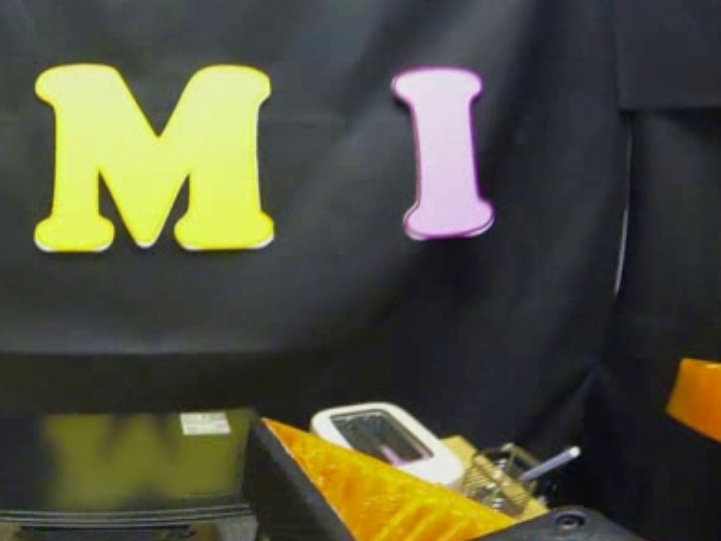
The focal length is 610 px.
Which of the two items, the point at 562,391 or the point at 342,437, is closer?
the point at 342,437

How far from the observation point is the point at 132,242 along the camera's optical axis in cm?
79.3

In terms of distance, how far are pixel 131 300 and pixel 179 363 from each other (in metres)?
0.13

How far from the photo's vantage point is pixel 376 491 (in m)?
0.12

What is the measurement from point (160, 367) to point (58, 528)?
0.45 metres

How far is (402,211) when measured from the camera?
93.4cm

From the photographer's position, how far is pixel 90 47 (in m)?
0.72

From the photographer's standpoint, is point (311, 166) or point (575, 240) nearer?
point (311, 166)

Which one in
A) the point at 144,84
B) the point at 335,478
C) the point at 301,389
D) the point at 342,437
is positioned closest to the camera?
the point at 335,478

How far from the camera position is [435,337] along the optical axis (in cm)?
102.2

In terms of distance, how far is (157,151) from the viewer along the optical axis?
79.0 cm

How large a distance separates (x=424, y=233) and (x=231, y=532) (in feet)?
2.06

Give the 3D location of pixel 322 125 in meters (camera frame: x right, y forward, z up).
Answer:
(-0.052, 0.877, 0.245)

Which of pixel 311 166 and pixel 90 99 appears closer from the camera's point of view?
pixel 90 99

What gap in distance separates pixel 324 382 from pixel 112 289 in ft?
1.23

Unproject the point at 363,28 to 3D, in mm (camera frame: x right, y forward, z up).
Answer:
(27, 870, 419)

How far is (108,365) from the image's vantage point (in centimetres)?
78.5

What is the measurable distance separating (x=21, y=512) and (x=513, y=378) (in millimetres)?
917

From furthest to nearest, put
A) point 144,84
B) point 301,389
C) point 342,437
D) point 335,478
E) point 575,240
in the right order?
point 575,240 > point 301,389 > point 144,84 > point 342,437 > point 335,478

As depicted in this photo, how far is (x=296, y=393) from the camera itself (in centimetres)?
92.1

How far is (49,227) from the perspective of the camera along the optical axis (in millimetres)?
736

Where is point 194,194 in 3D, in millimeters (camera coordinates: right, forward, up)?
(-239, 825, 125)

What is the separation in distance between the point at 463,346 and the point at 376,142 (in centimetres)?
43.2
